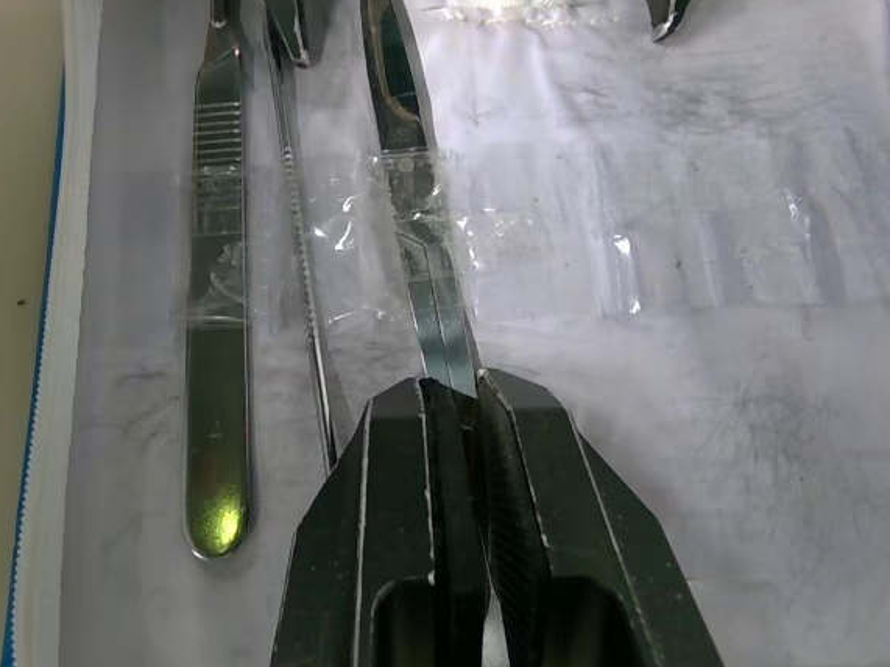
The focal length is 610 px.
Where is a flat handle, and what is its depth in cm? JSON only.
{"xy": [217, 407], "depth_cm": 10.1}
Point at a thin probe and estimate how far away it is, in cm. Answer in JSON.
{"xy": [303, 281], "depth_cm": 10.6}
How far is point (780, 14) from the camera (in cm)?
11.9
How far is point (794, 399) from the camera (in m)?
0.104
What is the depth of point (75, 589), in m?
0.094
